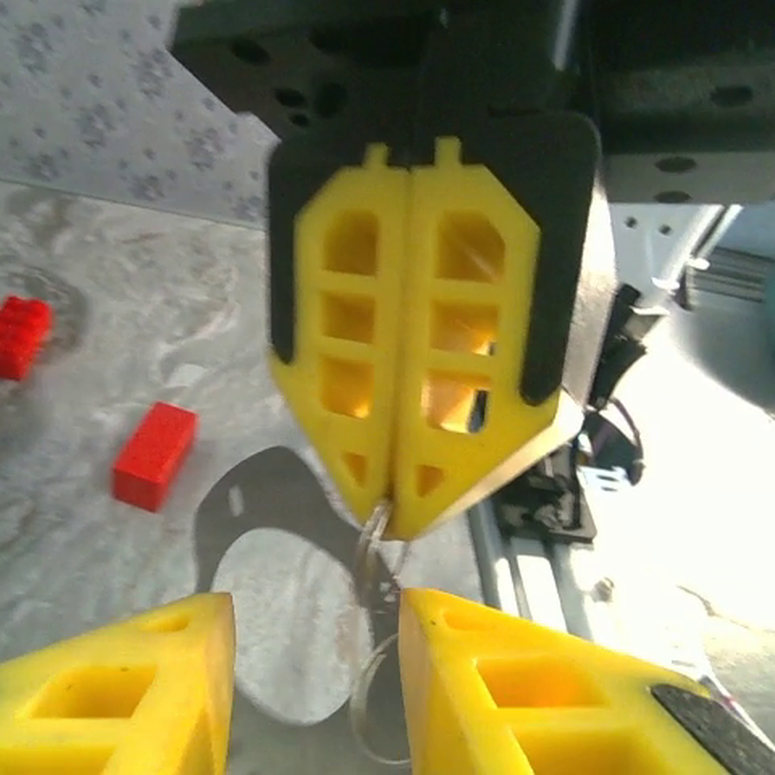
**Question:** how far do the fingers have to go forward to get to the studded red block @ [8, 346]
Answer in m. Number only.
**Answer:** 0.32

**Question:** Does the end effector have to travel left to line up with the studded red block @ [8, 346]?
**Answer:** Yes

